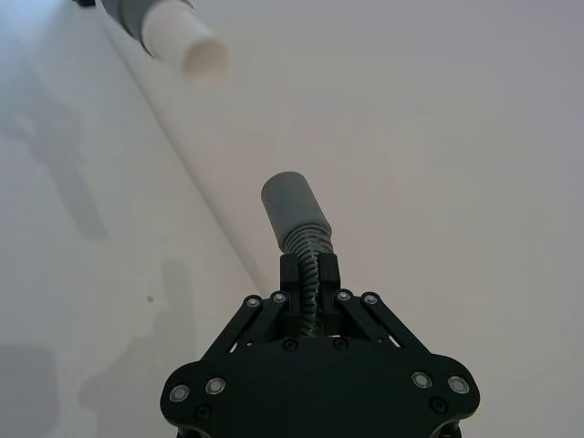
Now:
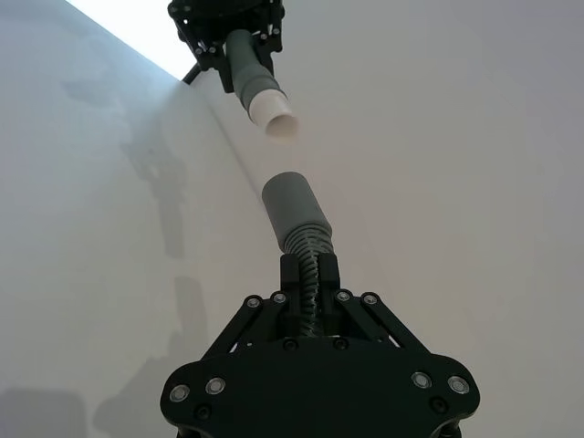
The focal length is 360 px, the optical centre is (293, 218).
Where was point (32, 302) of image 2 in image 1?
out of view
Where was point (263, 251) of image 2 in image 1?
[176, 207]
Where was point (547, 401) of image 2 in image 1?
[496, 356]
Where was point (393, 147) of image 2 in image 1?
[332, 75]
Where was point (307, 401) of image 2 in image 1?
on the gripper
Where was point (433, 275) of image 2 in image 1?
[379, 225]
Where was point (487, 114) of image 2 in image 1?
[440, 34]
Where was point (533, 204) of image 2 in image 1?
[488, 141]
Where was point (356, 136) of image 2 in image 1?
[288, 63]
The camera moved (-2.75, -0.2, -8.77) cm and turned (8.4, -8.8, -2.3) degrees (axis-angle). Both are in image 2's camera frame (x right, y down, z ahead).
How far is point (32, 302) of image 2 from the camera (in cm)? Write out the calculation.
Match in image 1: out of view, so can't triangulate
Estimated depth ~ 25.8 cm
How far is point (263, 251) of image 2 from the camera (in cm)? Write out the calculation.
Match in image 1: (176, 207)
Lens distortion: small
Corrected for the turn = (176, 207) rotated by (-8.4, 8.8, 2.3) degrees = (234, 256)
Shift in x = 234 - 263 = -29 px
Pixels from centre = 234 - 293 = -59 px
Depth = (focal length * move right - pixels from centre * move ahead) / shift = (360 * (-2.75) - (-59) * (-8.77)) / (-29) = (-990 - 517.43) / (-29) = -1507.43 / (-29) = 52.0 cm
